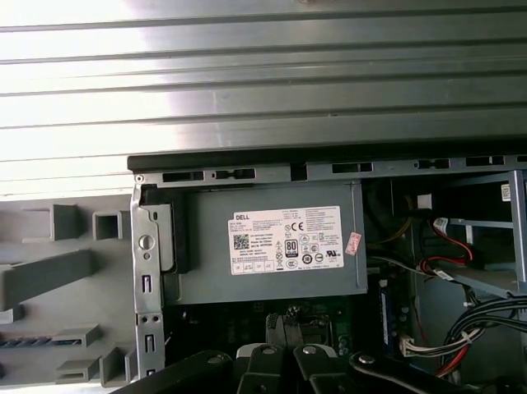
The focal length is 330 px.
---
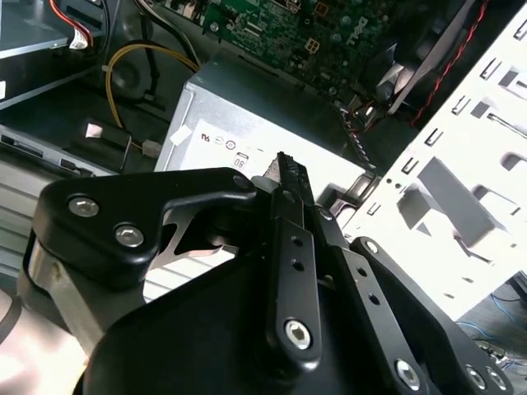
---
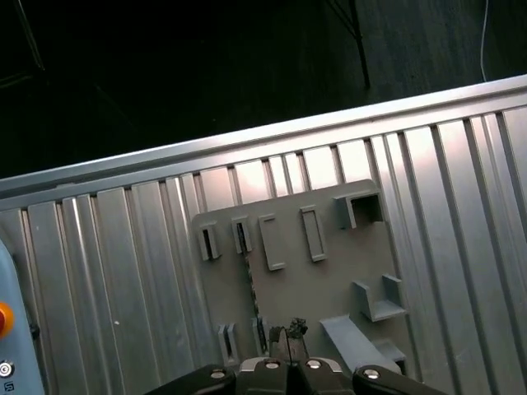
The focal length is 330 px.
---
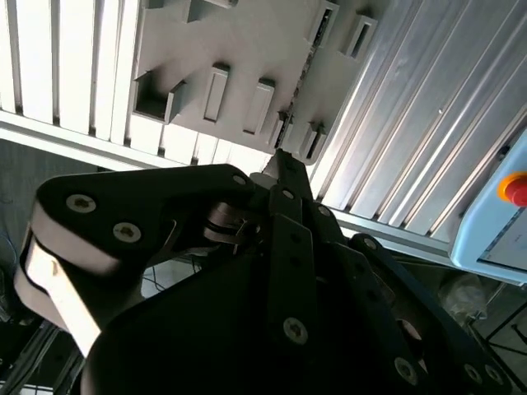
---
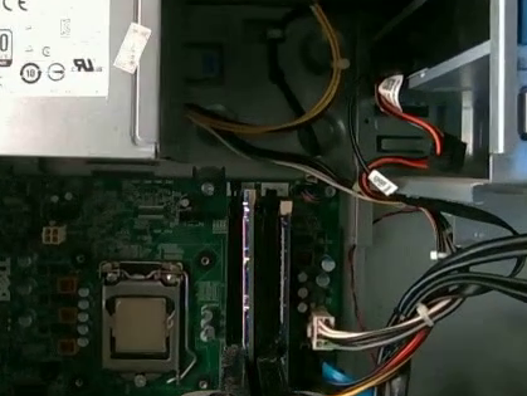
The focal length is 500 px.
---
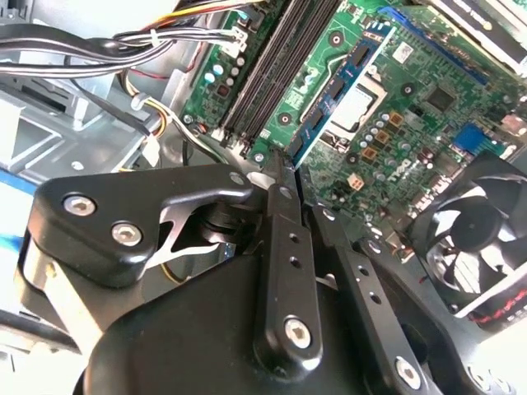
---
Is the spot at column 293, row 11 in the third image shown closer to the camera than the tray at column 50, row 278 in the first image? no
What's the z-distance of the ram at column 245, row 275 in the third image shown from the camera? 0.357 meters
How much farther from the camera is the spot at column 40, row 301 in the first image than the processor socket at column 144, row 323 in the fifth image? 0.074 meters
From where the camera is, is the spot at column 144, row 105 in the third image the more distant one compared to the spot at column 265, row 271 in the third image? yes
